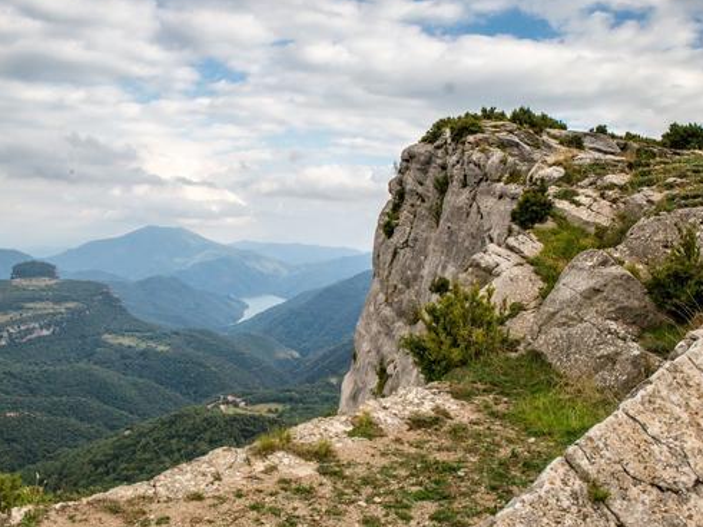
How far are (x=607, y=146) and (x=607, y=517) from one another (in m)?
36.8

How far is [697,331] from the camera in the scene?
1081 centimetres

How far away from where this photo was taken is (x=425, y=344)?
21.3 m

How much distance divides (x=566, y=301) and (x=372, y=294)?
94.9 feet

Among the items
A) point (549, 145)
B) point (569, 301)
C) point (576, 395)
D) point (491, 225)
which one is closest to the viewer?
point (576, 395)

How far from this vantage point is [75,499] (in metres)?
13.5

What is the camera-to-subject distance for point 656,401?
9.50 m

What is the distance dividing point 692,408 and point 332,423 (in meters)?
10.1

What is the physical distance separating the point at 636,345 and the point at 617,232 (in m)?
8.84

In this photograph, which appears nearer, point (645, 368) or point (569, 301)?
point (645, 368)

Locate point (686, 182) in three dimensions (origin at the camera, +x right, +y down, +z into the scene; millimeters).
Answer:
(15109, -3643, 25897)

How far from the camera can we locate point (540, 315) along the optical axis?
67.1 feet

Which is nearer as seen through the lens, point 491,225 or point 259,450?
point 259,450

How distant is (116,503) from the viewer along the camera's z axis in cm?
1284

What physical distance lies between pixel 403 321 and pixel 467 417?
24249 millimetres

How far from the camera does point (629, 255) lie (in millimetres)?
21482

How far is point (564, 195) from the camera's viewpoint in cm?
2999

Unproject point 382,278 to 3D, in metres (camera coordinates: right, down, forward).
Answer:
(2.64, 1.32, 47.07)

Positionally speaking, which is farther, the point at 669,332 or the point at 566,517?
the point at 669,332

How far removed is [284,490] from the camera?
42.7ft

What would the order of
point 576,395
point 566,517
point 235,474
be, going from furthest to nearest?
1. point 576,395
2. point 235,474
3. point 566,517

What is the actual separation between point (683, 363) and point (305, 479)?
8.69 metres

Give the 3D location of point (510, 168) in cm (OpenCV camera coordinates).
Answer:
(1017, -612, 3600)
